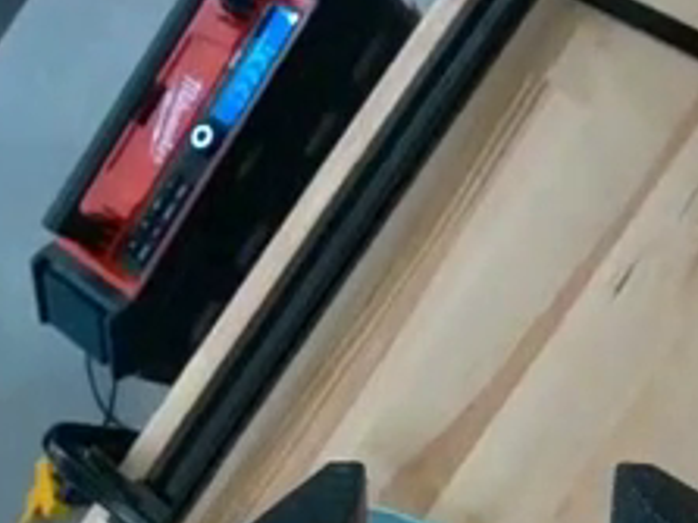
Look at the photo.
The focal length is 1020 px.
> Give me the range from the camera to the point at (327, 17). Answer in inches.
Close to 44.2 in.
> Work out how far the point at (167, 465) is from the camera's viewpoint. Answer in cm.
About 47.1 cm from the camera.
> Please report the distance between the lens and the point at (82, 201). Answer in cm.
It's roughly 110.0 cm from the lens.
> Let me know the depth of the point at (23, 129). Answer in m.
Around 1.805 m.
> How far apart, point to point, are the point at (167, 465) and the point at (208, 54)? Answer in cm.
Straight line: 74.1 cm.
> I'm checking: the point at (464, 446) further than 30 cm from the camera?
yes
